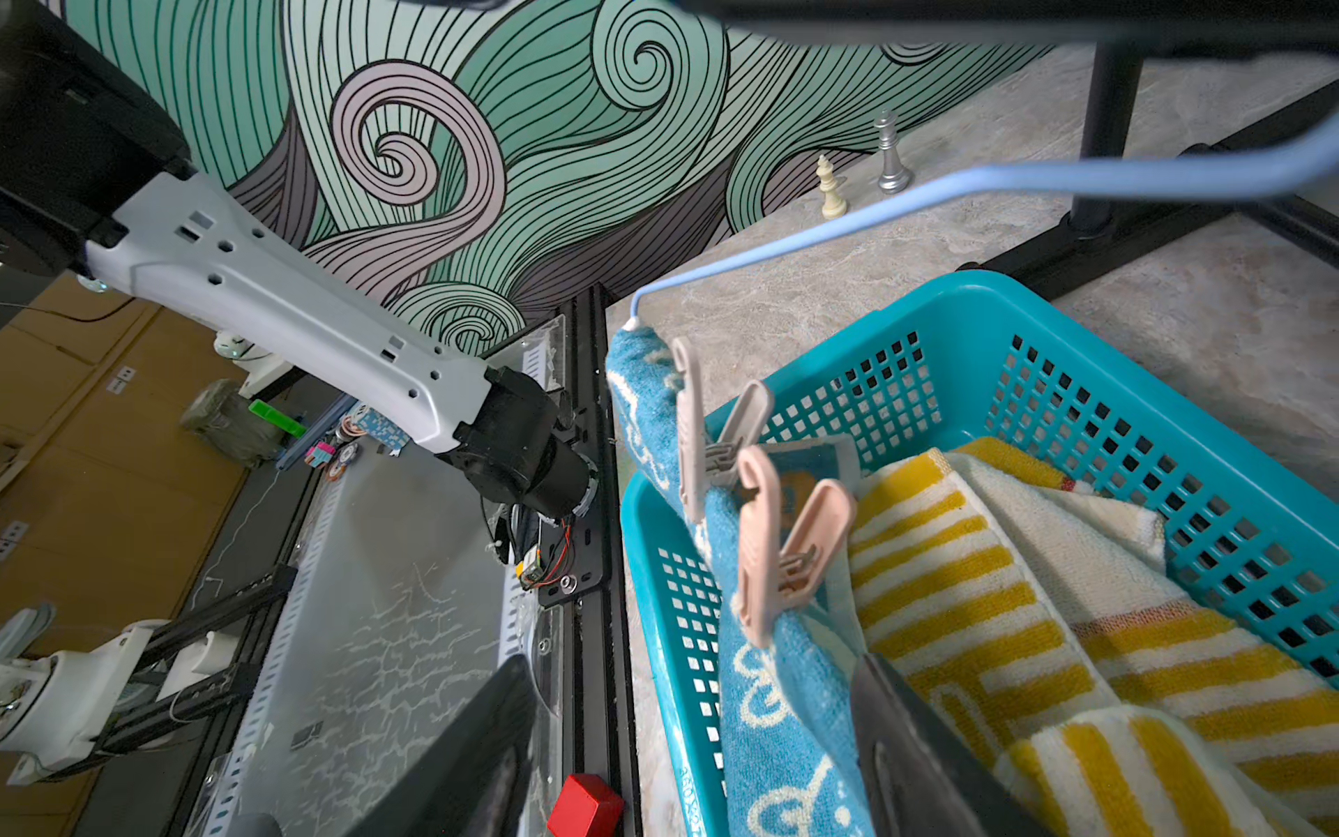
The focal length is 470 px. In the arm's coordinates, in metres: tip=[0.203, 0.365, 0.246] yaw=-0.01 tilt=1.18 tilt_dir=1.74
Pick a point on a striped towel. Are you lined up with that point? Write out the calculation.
Striped towel: at (1016, 580)
Spot straight below the gripper: (807, 747)
Error right in the image ≈ 0.092 m
Error up in the image ≈ 0.056 m
Image right, in the arm's axes = (cos(yaw), sin(yaw)) = (cos(-0.01), sin(-0.01)) = (1.000, -0.010)
Image up, in the arm's axes = (-sin(yaw), cos(yaw)) = (0.010, 1.000)
Move = error right × image right + error up × image up = 0.092 × (1.000, -0.010) + 0.056 × (0.010, 1.000) = (0.093, 0.055) m
Target = tip + move = (0.203, 0.365) + (0.093, 0.055) = (0.296, 0.420) m
Length of the move = √(0.093² + 0.055²) = 0.108 m
Lined up (within 0.02 m)? 0.108 ≥ 0.02, so no
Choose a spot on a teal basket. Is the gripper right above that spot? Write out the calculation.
Teal basket: at (1116, 380)
Spot straight below the gripper: (807, 747)
Error right in the image ≈ 0.159 m
Error up in the image ≈ 0.128 m
Image right, in the arm's axes = (cos(yaw), sin(yaw)) = (cos(-0.01), sin(-0.01)) = (1.000, -0.010)
Image up, in the arm's axes = (-sin(yaw), cos(yaw)) = (0.010, 1.000)
Move = error right × image right + error up × image up = 0.159 × (1.000, -0.010) + 0.128 × (0.010, 1.000) = (0.160, 0.126) m
Target = tip + move = (0.203, 0.365) + (0.160, 0.126) = (0.363, 0.491) m
Length of the move = √(0.160² + 0.126²) = 0.204 m
Lined up (within 0.02 m)? 0.204 ≥ 0.02, so no
